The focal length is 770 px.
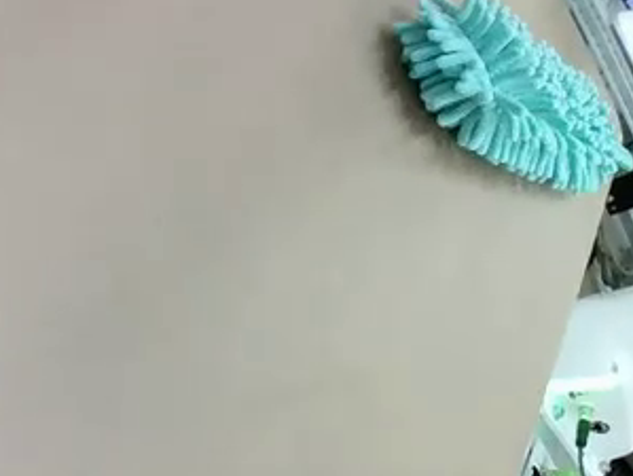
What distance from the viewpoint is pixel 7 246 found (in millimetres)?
232

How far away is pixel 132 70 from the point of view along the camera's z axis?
295mm

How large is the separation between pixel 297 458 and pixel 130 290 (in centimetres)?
9.9

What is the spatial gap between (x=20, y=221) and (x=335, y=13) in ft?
0.795

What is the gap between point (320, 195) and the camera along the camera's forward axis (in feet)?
1.189

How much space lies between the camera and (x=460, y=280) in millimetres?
443

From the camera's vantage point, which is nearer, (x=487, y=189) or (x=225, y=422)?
(x=225, y=422)

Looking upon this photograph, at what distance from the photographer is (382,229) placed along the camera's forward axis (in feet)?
1.293

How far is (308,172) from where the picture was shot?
360mm

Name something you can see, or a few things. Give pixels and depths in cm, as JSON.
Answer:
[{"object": "duster", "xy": [507, 89], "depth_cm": 47.3}]

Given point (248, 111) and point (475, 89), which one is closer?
point (248, 111)

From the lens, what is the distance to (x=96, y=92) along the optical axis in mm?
277

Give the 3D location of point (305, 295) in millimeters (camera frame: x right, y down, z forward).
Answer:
(-5, 25, 336)

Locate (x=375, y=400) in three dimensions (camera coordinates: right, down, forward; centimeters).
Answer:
(2.8, 7.6, 35.1)

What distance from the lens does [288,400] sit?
30.8 centimetres

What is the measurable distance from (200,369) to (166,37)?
140 millimetres

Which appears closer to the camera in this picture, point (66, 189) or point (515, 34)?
point (66, 189)

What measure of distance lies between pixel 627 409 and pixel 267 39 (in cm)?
60.5
